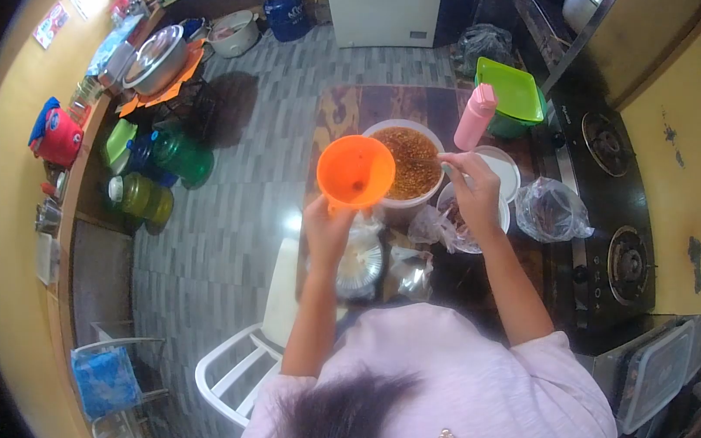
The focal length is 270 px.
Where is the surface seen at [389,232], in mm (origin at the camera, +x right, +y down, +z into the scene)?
(93, 33, 635)

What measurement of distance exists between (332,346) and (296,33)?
2.137 metres

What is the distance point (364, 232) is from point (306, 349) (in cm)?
33.3

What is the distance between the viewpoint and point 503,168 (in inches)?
24.90

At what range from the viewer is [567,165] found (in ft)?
1.847

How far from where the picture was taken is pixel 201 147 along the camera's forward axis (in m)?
1.485

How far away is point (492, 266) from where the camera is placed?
0.324m

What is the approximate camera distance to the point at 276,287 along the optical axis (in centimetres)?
95.0

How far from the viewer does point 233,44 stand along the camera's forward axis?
1.643 meters

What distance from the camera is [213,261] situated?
1398 mm

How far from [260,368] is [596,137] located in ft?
4.297

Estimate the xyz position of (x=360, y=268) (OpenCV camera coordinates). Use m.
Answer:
(0.023, 0.114, 0.615)

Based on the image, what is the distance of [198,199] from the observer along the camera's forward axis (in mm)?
1511

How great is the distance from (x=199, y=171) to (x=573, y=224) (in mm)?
1828

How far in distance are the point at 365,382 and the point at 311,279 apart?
15.4 cm

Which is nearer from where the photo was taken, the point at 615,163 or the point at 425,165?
the point at 425,165

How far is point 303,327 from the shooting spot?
1.113 feet

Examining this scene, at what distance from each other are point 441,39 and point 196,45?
62.31 inches

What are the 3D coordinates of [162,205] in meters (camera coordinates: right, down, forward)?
(-1.297, -0.084, 1.499)
